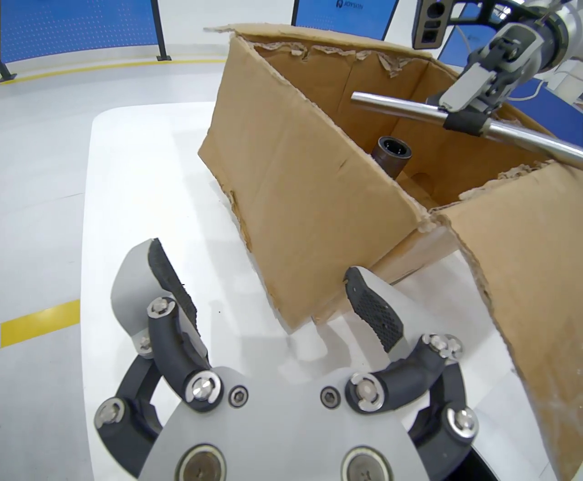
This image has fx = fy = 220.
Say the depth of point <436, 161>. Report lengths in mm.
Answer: Estimated at 330mm.
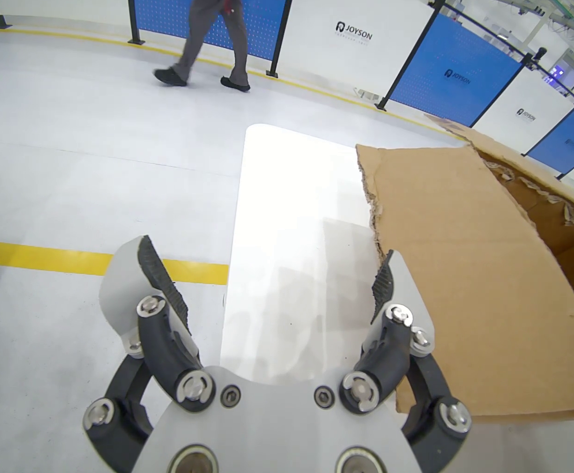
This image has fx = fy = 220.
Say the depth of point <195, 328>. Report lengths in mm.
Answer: Estimated at 786mm.
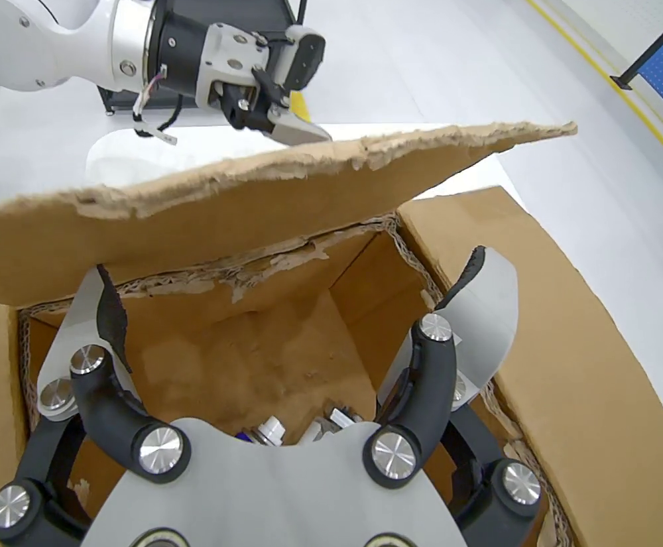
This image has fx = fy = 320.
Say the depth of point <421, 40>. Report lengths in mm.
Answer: Estimated at 1818mm.
